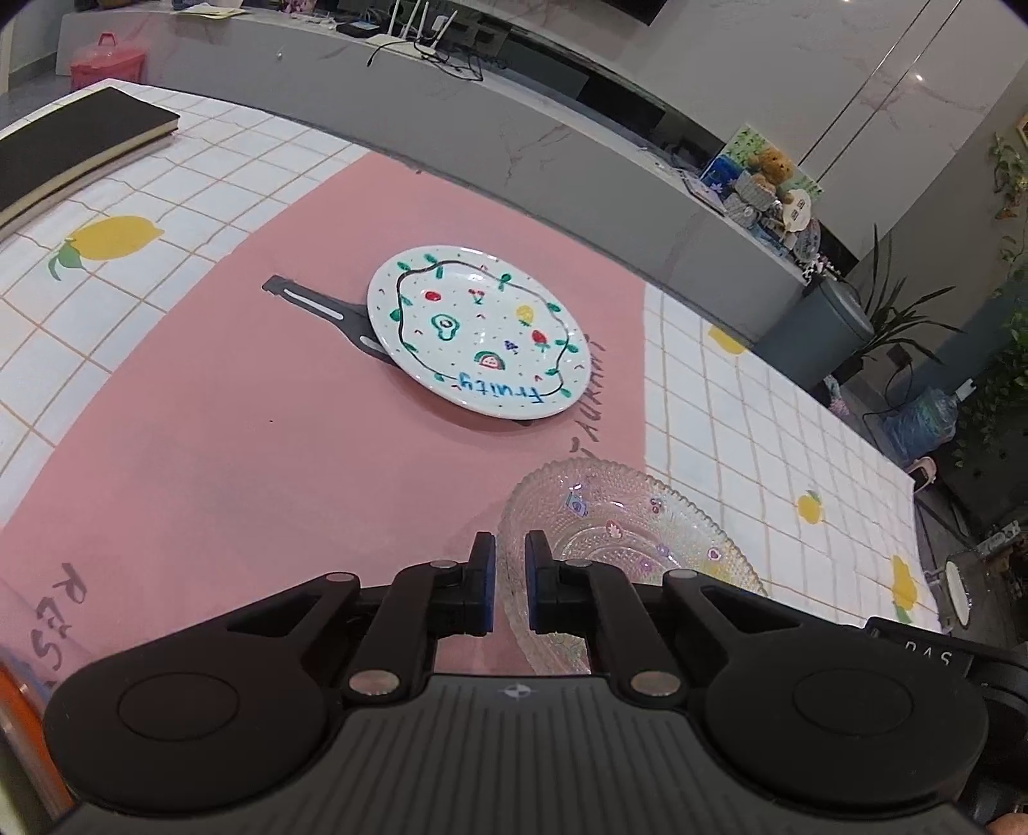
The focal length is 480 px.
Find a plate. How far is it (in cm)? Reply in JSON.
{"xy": [458, 317], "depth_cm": 28.7}
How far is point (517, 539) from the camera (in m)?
0.169
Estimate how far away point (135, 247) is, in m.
0.211
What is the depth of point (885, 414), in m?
1.866
